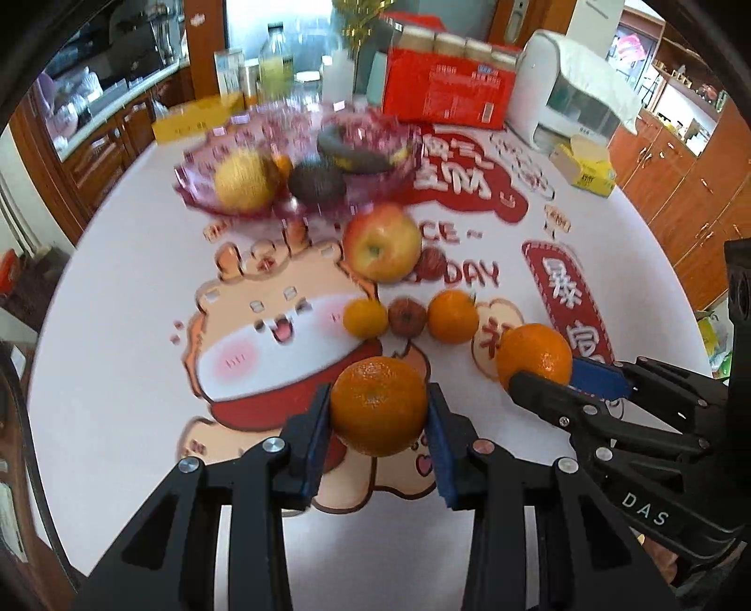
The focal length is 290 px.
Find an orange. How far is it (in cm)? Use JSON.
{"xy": [379, 397], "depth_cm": 10.0}
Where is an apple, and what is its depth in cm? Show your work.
Location: (381, 242)
Opposite edges: (359, 212), (405, 276)
Apparent span = √((405 − 359)² + (276 − 212)²) = 79 px
Physical span ≈ 6.4 cm
Depth = focal length × physical span / apparent span = 290 × 6.4 / 79 = 23.5 cm
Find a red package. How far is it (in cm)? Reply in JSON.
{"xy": [434, 88], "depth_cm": 38.9}
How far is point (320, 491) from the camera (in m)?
0.18
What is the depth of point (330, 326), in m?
0.24
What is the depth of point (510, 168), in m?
0.42
